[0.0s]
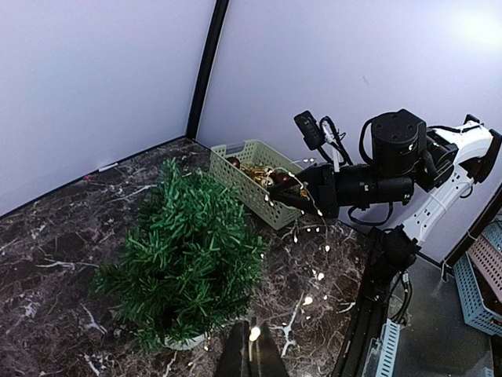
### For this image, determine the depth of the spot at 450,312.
Approx. 21.2 in

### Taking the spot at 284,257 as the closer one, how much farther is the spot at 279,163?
Approx. 9.7 in

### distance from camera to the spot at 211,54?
Approx. 32.6 in

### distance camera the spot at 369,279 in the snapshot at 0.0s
Approx. 22.8 in

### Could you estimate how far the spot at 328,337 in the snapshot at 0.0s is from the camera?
Approx. 17.3 in

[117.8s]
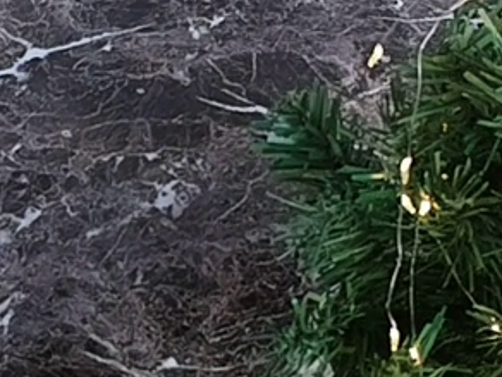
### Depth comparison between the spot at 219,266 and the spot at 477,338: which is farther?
The spot at 219,266

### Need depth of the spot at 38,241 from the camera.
Approx. 13.3 in

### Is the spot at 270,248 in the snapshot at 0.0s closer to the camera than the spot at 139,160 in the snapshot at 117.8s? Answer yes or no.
No

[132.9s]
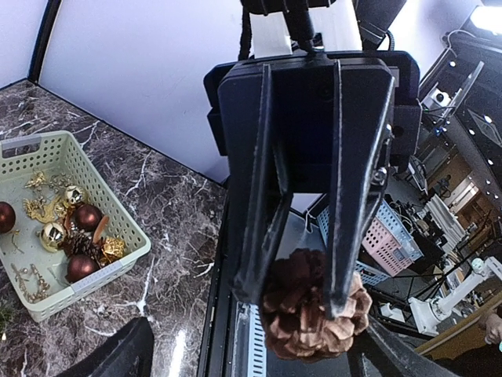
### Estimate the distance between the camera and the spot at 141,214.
Approx. 20.2 in

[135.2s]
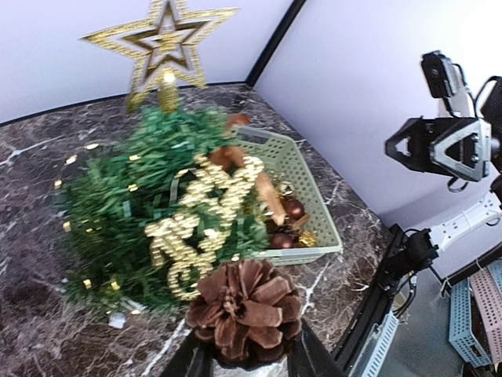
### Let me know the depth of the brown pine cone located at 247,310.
Approx. 3.1 in

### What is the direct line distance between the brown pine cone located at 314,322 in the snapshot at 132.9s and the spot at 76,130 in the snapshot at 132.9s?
Approx. 26.9 in

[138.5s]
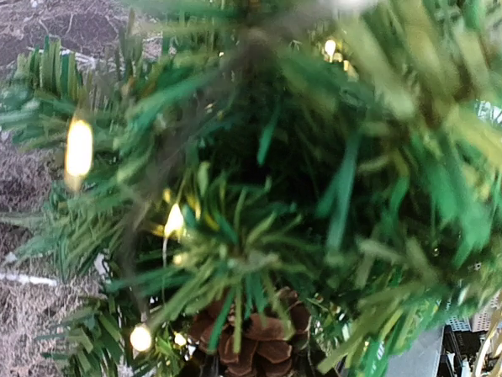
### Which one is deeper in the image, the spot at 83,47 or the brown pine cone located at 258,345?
The spot at 83,47

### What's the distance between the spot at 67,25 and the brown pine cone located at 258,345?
Approx. 13.9 in

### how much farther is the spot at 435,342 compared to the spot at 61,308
Approx. 18.1 in

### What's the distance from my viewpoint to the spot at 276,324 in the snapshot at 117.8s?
Approx. 13.7 in

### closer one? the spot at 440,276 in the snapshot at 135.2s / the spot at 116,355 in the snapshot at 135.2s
The spot at 116,355 in the snapshot at 135.2s

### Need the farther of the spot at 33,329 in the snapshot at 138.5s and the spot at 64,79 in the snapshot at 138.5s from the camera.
The spot at 33,329 in the snapshot at 138.5s

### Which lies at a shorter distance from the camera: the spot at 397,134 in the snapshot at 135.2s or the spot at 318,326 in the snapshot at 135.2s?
The spot at 397,134 in the snapshot at 135.2s

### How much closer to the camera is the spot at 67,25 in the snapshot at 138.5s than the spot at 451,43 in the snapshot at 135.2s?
10.2 in

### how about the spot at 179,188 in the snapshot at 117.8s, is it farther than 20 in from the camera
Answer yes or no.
No

